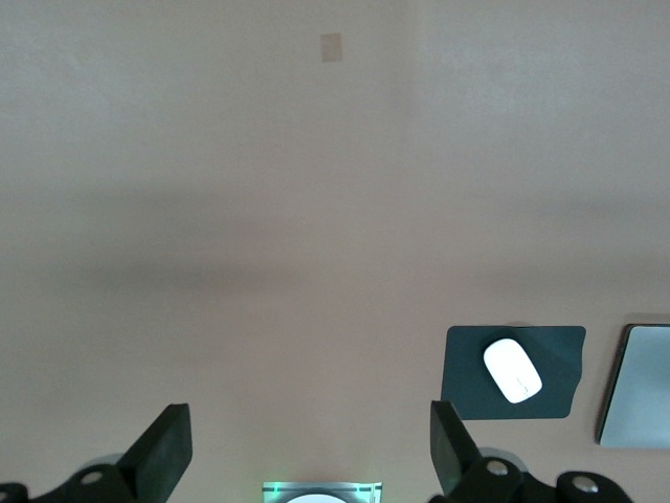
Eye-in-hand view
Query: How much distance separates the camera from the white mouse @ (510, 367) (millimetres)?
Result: roughly 578 mm
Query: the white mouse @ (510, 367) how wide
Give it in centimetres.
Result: roughly 5.8 cm
